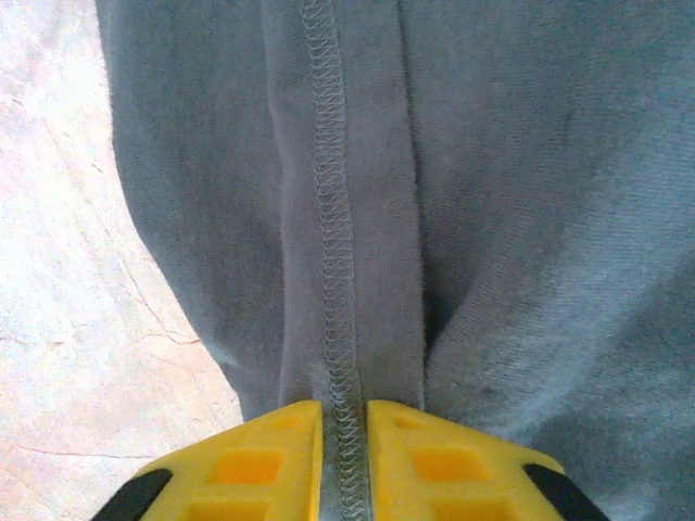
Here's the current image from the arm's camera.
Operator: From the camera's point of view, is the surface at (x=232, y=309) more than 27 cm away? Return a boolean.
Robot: false
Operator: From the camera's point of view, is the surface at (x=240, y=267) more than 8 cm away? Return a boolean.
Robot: true
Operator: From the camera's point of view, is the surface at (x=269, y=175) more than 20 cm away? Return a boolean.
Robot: false
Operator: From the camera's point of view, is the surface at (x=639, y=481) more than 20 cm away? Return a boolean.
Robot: false
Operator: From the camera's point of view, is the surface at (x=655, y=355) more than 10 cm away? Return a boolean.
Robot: false
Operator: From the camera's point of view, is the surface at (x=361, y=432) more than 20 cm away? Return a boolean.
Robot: false
